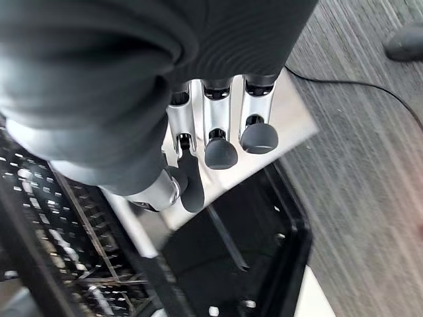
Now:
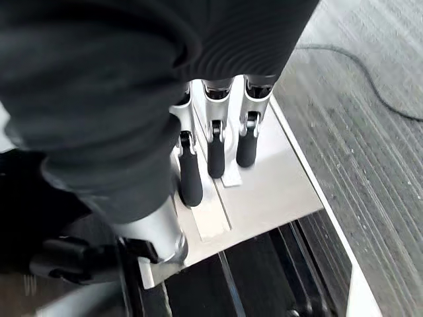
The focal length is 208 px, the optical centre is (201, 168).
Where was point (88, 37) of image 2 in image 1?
on the gripper
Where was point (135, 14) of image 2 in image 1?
on the gripper
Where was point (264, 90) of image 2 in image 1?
on the gripper
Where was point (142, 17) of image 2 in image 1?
on the gripper
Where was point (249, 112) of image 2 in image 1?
on the gripper
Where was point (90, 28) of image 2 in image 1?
on the gripper
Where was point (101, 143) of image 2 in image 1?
on the gripper
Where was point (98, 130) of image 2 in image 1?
on the gripper
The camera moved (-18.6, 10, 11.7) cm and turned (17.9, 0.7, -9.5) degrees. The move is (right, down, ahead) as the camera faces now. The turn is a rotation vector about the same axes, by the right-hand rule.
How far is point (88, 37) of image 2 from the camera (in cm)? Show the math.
Same point in image 1: it moves with the camera, so can't triangulate
Depth ~ 4.4 cm
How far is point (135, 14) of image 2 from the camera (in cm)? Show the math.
Same point in image 1: it moves with the camera, so can't triangulate
Depth ~ 4.4 cm
